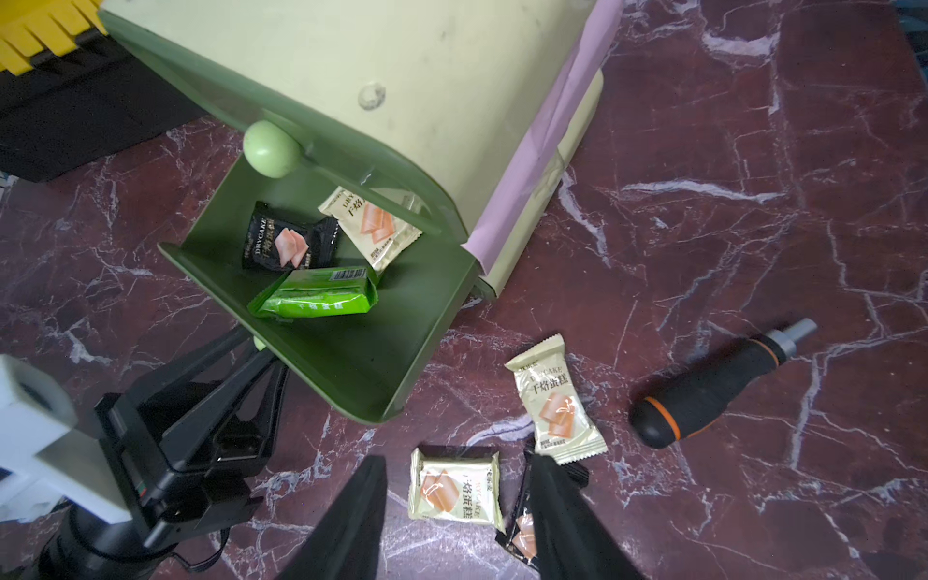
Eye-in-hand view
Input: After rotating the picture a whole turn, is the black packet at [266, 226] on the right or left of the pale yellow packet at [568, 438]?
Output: left
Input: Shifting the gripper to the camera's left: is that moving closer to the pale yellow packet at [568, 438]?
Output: no
